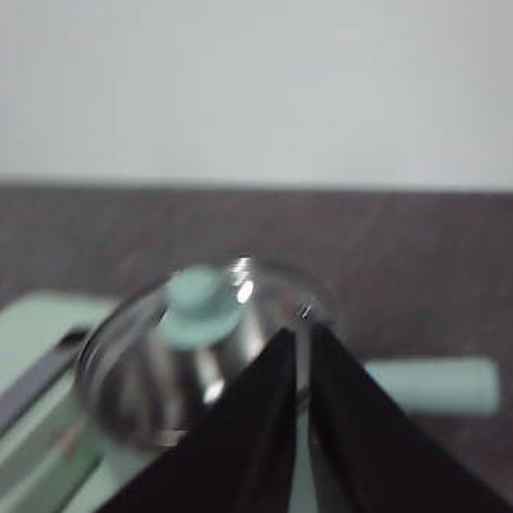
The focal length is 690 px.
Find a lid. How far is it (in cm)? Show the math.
Location: (170, 348)
Edge pixels: (79, 389), (330, 304)
Span in the image = √((330 − 79)² + (389 − 304)²) = 265 px
True span ≈ 15.3 cm
Distance from the camera = focal length × true span / span in the image = 690 × 15.3 / 265 = 39.8 cm
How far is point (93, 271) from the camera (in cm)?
80.5
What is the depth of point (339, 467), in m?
0.086
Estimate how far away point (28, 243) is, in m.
0.896
